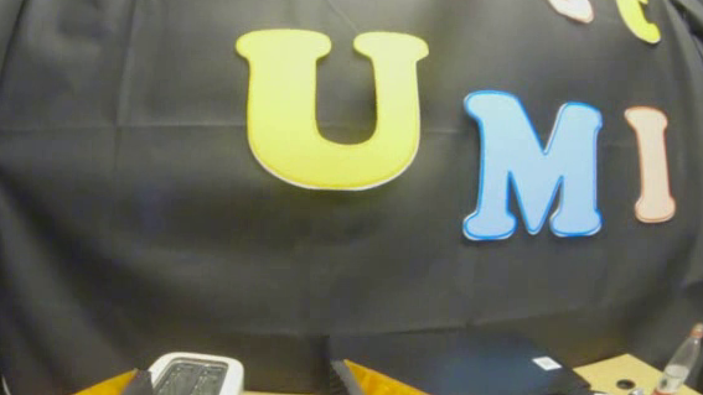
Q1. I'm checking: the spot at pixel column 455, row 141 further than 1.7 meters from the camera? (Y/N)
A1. N

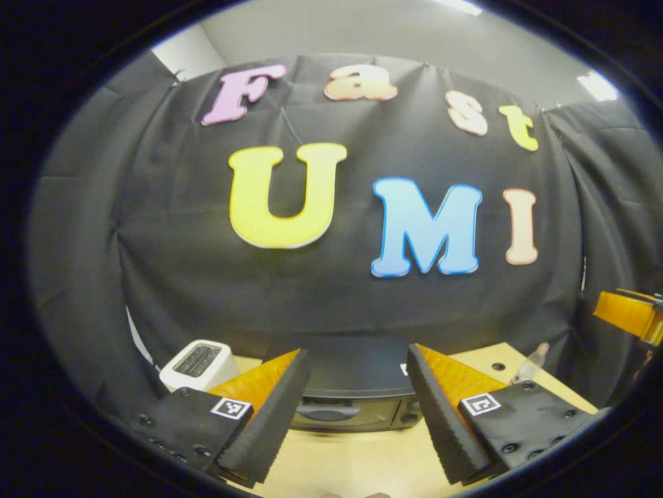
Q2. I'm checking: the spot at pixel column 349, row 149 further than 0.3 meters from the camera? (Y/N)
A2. Y

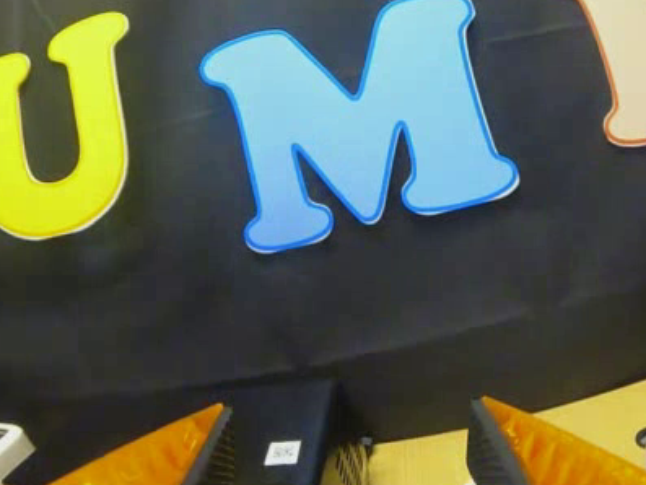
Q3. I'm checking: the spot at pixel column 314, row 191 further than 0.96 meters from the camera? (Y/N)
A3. N

